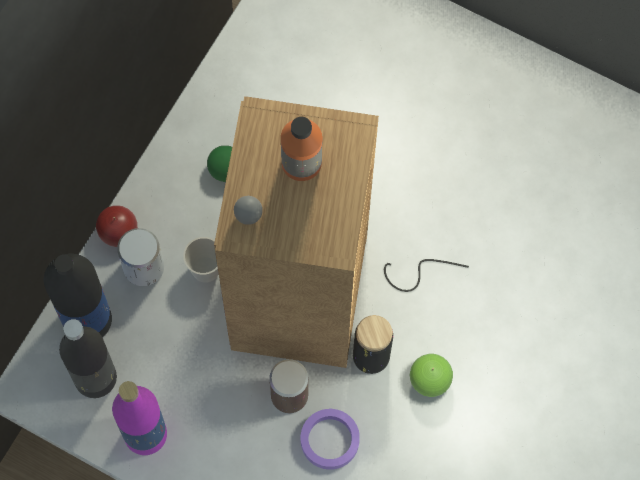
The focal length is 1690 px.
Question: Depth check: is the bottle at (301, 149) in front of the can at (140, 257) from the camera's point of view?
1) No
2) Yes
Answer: 2

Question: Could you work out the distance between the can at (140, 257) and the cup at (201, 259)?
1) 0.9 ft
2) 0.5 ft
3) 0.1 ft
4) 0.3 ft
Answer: 2

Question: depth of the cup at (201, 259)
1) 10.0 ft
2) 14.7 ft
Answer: 1

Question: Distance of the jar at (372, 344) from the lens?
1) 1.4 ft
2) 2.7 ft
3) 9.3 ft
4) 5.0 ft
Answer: 3

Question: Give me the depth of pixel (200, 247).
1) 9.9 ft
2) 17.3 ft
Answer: 1

